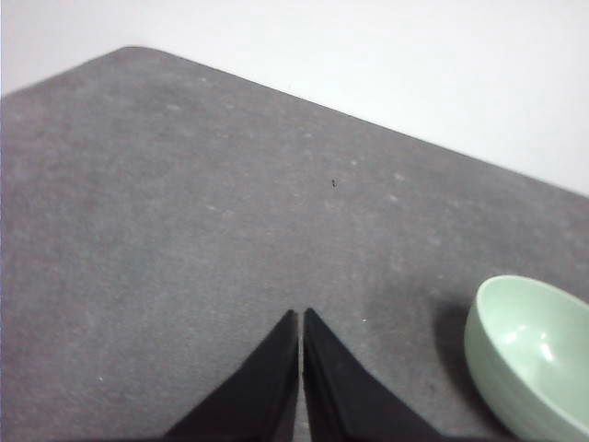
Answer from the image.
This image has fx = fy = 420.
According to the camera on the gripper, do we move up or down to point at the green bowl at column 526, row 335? Down, in the camera frame.
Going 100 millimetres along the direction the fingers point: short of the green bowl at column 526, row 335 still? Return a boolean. True
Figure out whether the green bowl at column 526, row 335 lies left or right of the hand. Right, no doubt.
